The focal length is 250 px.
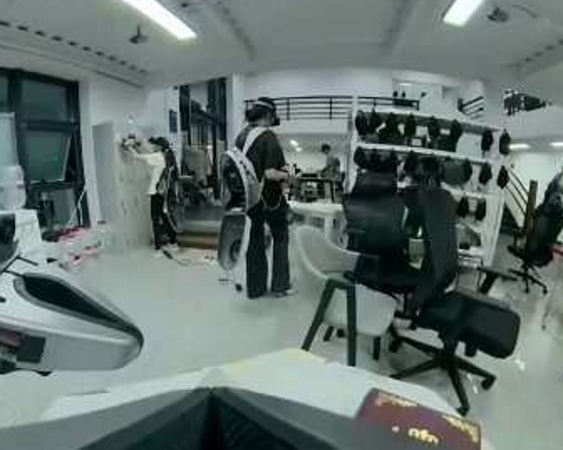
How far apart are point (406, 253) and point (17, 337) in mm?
2176

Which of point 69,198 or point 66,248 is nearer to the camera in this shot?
point 66,248

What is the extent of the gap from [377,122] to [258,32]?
1805 mm

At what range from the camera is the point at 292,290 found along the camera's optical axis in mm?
2339

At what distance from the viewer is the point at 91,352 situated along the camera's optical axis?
4.03 inches

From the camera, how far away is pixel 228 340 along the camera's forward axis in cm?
152.1

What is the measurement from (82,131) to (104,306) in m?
3.933

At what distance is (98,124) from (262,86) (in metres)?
4.732

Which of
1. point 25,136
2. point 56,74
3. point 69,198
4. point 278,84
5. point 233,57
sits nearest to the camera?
point 25,136

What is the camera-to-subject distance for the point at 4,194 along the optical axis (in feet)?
4.784

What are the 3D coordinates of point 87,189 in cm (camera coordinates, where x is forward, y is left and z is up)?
(290.1, 267.8, 60.1)

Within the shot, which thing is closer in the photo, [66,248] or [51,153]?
[66,248]

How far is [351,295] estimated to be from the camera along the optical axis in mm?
984

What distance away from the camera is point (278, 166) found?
1.786 metres

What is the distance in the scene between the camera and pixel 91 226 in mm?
2622

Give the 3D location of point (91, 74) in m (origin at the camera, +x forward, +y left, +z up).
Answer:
(2.619, 2.419, 2.209)

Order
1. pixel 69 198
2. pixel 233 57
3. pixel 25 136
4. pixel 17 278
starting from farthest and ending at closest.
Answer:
1. pixel 233 57
2. pixel 69 198
3. pixel 25 136
4. pixel 17 278

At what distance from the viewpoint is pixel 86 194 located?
2919mm

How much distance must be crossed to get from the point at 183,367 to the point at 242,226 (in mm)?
996

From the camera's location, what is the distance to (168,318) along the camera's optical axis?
1.661 meters

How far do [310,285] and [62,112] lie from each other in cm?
398.5

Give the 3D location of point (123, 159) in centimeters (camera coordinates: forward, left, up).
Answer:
(288.8, 202.9, 94.1)

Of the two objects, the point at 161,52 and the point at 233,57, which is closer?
the point at 161,52
